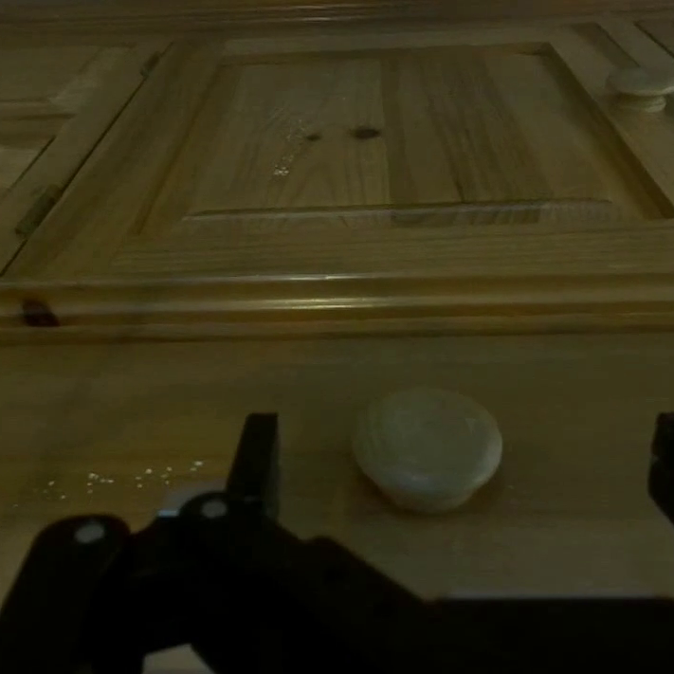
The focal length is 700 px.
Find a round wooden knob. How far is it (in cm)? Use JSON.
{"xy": [641, 86], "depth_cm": 45.4}
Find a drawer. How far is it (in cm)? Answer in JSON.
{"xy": [59, 429], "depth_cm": 24.5}
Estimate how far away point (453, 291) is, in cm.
28.8
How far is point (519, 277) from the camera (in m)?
0.286
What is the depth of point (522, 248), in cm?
32.9
